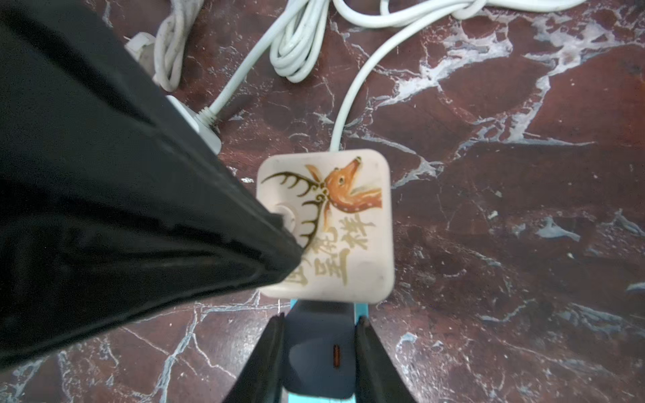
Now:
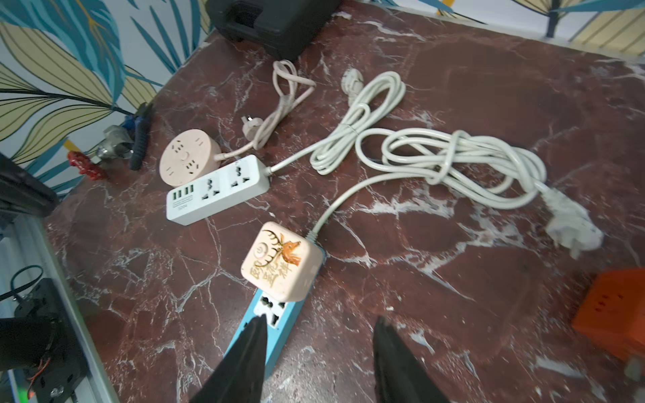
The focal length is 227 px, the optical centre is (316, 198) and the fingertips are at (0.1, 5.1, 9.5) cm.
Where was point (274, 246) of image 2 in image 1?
[306, 197]
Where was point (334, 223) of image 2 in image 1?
[352, 143]
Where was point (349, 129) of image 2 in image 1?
out of view
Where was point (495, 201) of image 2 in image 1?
[559, 1]
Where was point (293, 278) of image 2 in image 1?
[388, 235]
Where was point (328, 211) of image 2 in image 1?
[335, 130]
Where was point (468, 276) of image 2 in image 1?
[572, 115]
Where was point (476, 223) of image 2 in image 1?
[548, 44]
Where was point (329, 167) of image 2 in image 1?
[306, 62]
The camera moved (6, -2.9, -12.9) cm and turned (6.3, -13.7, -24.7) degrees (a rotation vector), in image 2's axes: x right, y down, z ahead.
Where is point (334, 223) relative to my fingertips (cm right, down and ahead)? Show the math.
Match in image 1: (352, 143)
Lens distortion: small
Corrected for the turn = (352, 143) rotated by (-6.3, 13.7, 24.7) degrees = (424, 198)
Parallax in x = 424 - 334 = 90 px
Pixels from centre = 424 - 316 = 108 px
Depth = (focal length × move right - pixels from centre × move ahead) / parallax = (227 × 6 - 108 × (-12.9)) / 90 = (1362 - (-1393.2)) / 90 = 2755.2 / 90 = 30.6 cm
Right of the camera ≈ 2.4 cm
Down from the camera ≈ 3.1 cm
From the fingertips = (right, down, depth) - fingertips = (2.4, 3.1, 30.6) - (0.1, 5.1, 9.5) = (2.3, -2.0, 21.1) cm
Between the fingers? no
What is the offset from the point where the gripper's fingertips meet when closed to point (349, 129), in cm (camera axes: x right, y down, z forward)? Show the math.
Match in image 1: out of view, so can't triangulate
Estimated depth ≈ 31.4 cm
Right of the camera ≈ 4.5 cm
Down from the camera ≈ -8.9 cm
From the fingertips = (right, down, depth) - fingertips = (4.5, -8.9, 31.4) - (0.1, 5.1, 9.5) = (4.4, -14.0, 21.9) cm
Between the fingers? no
